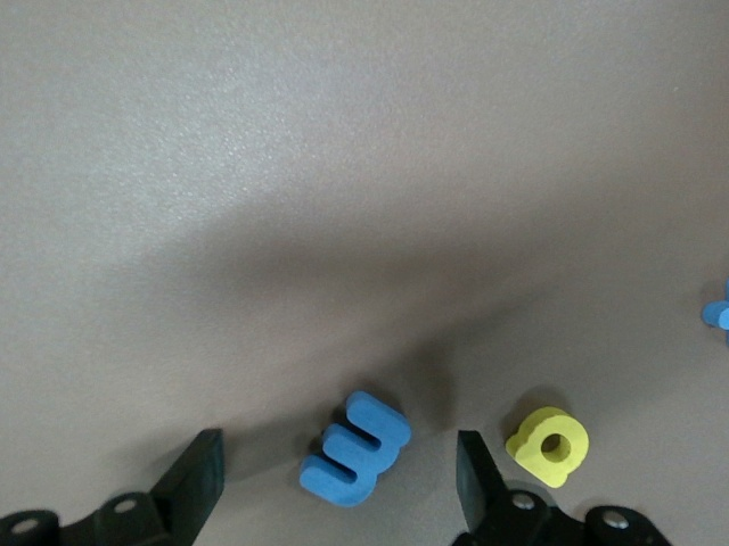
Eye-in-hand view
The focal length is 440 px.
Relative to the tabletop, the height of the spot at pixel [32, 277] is 0 in.
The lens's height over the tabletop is 6 in.
